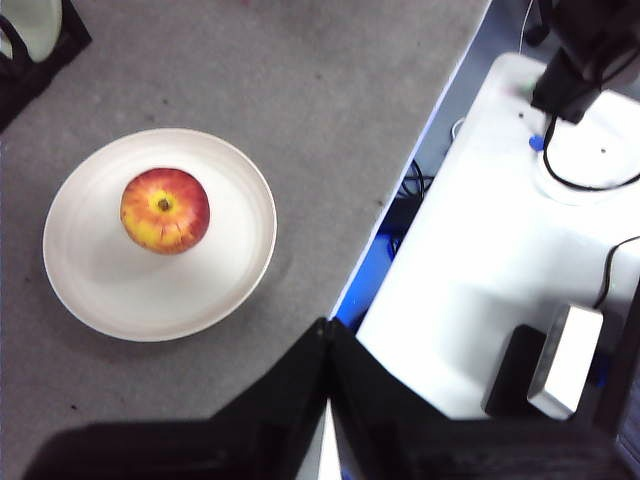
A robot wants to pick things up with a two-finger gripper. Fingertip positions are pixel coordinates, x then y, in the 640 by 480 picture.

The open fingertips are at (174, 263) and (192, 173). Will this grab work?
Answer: Yes

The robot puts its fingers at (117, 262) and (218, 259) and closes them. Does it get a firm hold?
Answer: No

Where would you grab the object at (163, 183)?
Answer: [[123, 242], [213, 188]]

